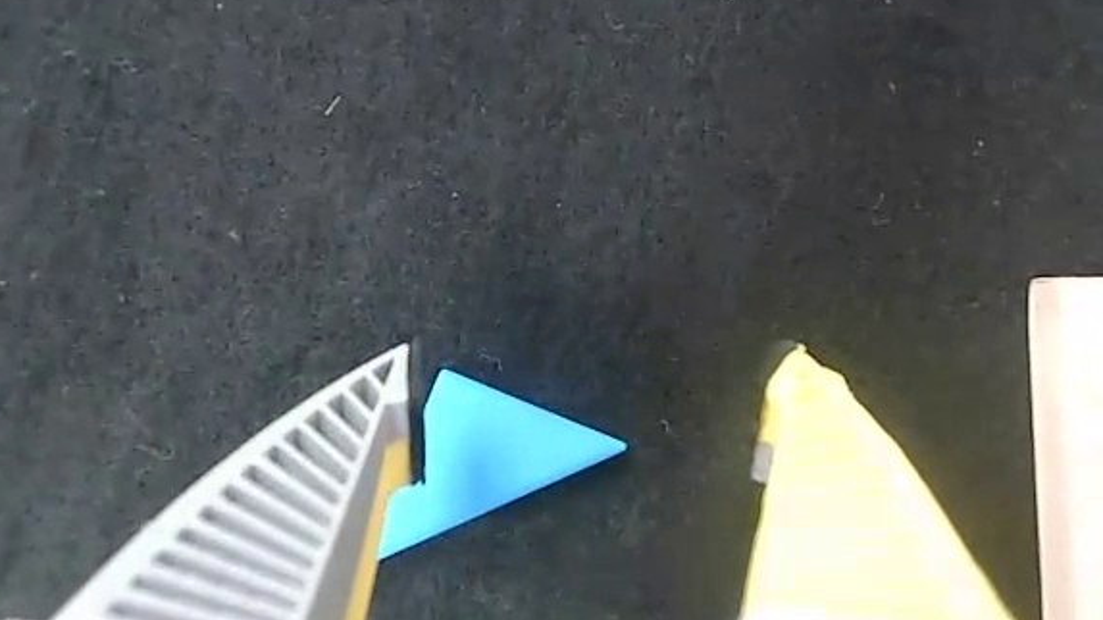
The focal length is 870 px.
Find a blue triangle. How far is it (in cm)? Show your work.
Location: (497, 447)
Endpoints: (444, 370), (503, 504)
Apparent span = sqrt((503 - 444)^2 + (504 - 370)^2) = 146 px
Physical span ≈ 2.5 cm
Depth = focal length * physical span / apparent span = 870 * 2.5 / 146 = 14.9 cm
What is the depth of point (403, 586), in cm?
15.1
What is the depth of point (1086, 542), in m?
0.157
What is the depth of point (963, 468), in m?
0.159
